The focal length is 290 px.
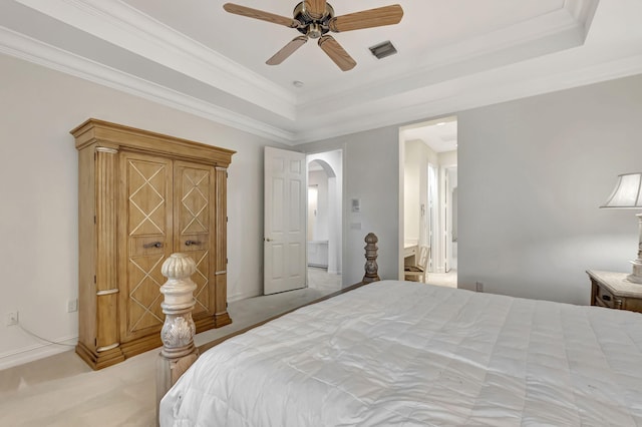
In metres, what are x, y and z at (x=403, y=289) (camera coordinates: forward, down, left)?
(2.04, 0.54, -0.59)

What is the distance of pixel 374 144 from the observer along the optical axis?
13.8 ft

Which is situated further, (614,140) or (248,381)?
(614,140)

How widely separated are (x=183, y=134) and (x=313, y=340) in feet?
10.7

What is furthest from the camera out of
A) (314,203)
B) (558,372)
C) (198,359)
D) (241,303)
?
(314,203)

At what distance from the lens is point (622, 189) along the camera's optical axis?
2160 millimetres

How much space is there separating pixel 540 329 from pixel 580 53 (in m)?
2.65

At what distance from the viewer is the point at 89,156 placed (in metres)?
2.48

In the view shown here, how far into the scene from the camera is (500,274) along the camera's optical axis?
3.20 meters

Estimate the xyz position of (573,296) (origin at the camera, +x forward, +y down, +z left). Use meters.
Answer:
(2.83, 0.81, -2.48)

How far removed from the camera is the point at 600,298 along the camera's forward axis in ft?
7.67

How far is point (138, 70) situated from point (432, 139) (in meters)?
4.76

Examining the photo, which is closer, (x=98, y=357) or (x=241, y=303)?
(x=98, y=357)

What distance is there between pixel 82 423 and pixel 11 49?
2.90 metres

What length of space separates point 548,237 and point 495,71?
1762 mm

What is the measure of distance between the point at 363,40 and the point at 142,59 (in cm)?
208

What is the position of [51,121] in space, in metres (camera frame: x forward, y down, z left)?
(2.59, -0.82, 2.42)

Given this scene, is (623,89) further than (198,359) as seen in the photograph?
Yes

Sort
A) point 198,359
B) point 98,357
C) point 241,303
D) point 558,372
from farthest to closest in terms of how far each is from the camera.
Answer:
point 241,303 → point 98,357 → point 198,359 → point 558,372

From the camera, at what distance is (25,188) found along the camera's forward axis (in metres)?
2.44

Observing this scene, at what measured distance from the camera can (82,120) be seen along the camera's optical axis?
9.09ft

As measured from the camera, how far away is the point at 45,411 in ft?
5.92

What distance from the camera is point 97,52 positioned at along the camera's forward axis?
2.53 m
